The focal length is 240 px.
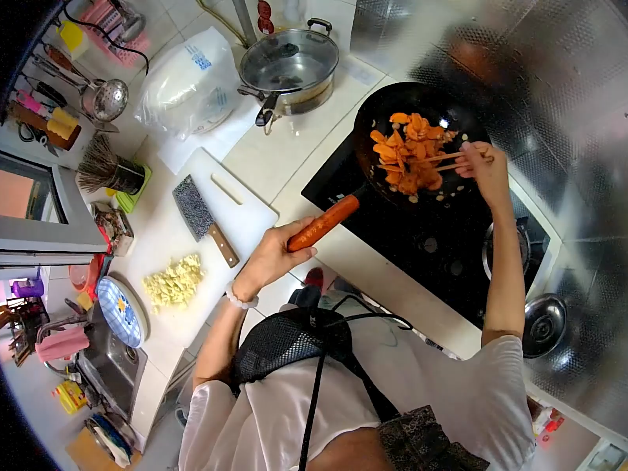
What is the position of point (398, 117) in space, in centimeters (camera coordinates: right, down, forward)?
(19.1, -28.0, 49.0)

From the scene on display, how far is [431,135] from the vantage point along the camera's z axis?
487mm

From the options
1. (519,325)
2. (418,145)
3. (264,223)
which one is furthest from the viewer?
(264,223)

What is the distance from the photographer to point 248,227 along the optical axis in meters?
0.574

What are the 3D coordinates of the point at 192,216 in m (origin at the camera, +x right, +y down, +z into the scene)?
(-0.329, -0.049, 0.586)

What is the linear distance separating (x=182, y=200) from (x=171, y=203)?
46mm

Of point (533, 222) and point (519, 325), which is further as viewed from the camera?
point (533, 222)

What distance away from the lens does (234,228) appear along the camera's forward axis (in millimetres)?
574

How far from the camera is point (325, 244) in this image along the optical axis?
1.841 feet

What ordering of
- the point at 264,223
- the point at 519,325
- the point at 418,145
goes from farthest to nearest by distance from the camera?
the point at 264,223
the point at 418,145
the point at 519,325

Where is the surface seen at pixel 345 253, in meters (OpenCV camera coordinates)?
(0.075, 0.042, 0.562)

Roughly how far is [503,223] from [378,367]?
0.892 ft

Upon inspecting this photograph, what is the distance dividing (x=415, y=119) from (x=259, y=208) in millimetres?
438

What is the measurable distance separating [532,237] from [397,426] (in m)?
0.747

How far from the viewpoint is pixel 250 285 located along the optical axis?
343 mm

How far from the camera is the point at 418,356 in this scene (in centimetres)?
29.9

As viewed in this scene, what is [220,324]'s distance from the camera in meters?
0.327

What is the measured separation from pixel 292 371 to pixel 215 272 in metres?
0.372

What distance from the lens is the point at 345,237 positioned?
55.7 cm

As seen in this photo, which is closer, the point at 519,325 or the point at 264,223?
the point at 519,325

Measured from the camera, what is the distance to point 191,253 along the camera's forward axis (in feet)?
1.920

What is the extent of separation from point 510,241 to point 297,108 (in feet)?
2.002
